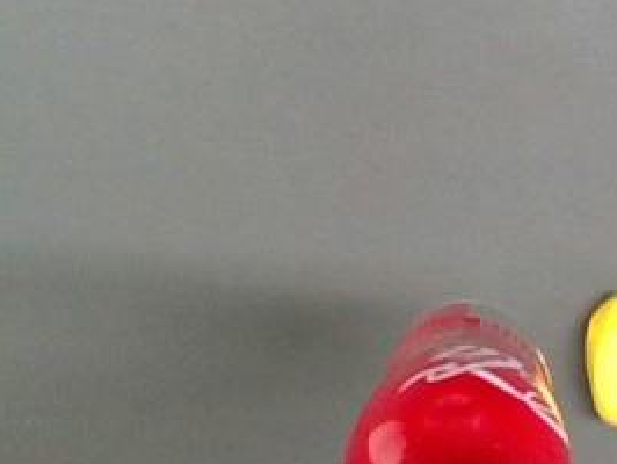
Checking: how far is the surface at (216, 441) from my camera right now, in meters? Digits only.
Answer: 0.592
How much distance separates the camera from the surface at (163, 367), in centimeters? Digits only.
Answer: 59.0
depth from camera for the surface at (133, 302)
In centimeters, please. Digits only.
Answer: 58.5
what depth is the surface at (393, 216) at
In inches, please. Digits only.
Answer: 21.2
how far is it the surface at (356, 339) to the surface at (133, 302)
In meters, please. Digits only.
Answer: 0.140
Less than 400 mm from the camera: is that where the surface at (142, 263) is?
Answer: no
